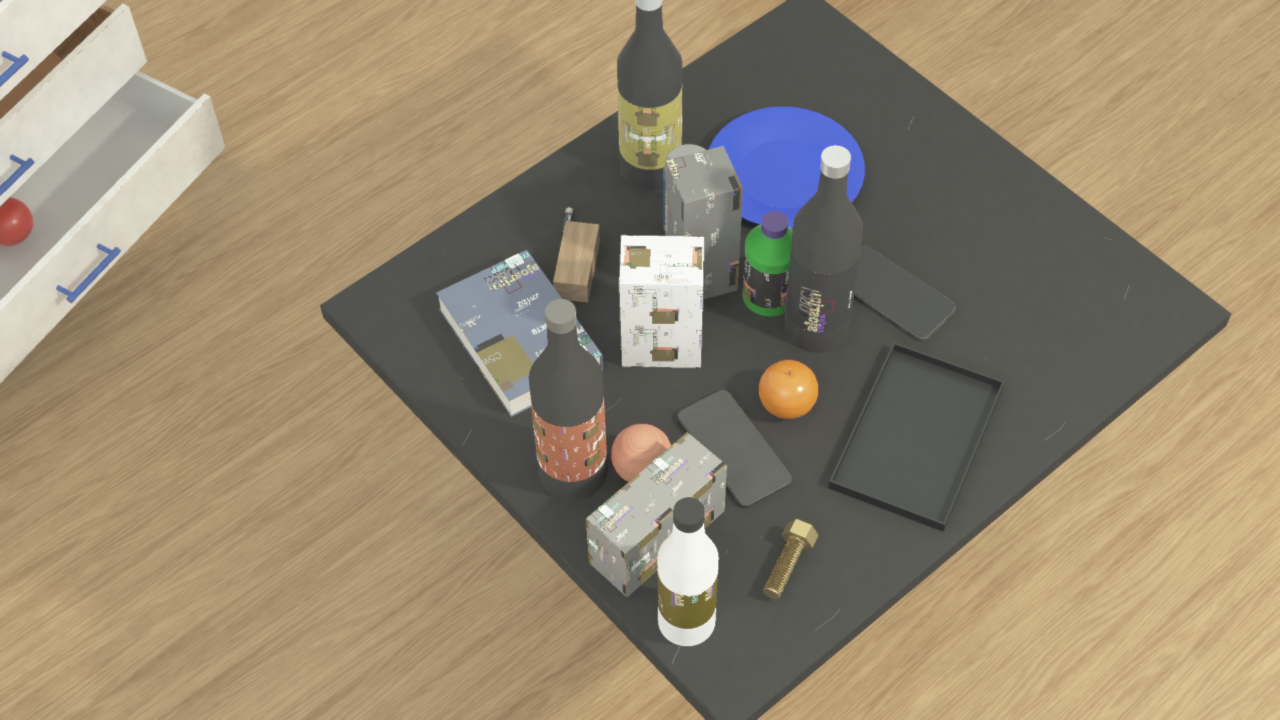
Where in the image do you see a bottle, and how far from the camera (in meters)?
[767, 265], 2.098 meters

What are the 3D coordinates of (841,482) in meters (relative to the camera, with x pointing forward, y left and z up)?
(2.045, -0.221, -0.135)

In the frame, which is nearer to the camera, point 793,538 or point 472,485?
point 793,538

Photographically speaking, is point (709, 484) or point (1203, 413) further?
point (1203, 413)

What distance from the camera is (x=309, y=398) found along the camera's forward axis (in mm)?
2849

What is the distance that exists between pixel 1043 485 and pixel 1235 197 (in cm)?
66.3

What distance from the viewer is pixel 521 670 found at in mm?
2589

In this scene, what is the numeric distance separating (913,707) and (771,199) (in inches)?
29.89

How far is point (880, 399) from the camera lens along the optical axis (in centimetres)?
210.6

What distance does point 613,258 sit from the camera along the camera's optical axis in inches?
87.69

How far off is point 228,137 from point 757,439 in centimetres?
143.5

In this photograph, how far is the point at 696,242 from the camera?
6.683 feet

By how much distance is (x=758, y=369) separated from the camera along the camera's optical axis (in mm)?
2135

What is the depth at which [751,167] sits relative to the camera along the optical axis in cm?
229.9

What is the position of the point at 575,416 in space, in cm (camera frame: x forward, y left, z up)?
(190.2, 6.6, -5.8)

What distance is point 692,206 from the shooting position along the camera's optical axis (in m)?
2.040

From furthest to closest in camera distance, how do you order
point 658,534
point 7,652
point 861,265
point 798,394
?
point 7,652
point 861,265
point 798,394
point 658,534

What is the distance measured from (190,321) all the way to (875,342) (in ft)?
4.112
